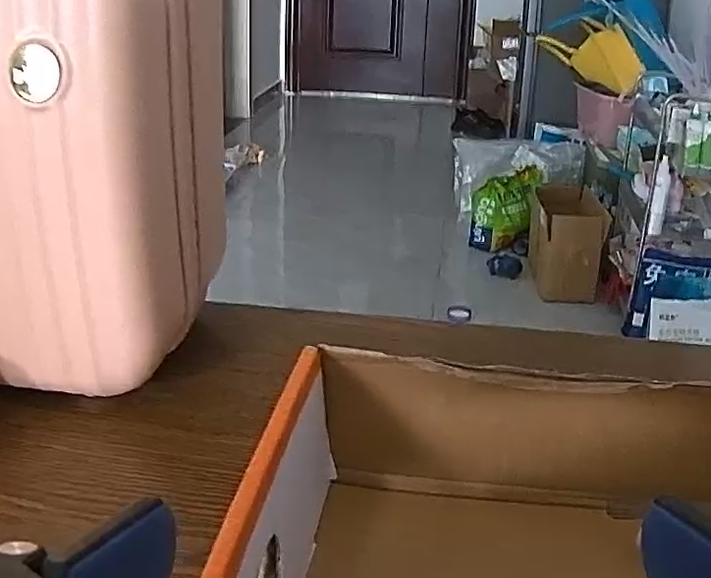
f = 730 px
Of the spot at (554,165) and the spot at (193,259), the more distant from the viewpoint is the spot at (554,165).
The z-distance from the camera to the spot at (441,174) is 3.31 m.
The distance from the camera to the spot at (693,217) is 1.82 m.
Measured from the camera, the farther of the spot at (443,14) and the spot at (538,211) is the spot at (443,14).
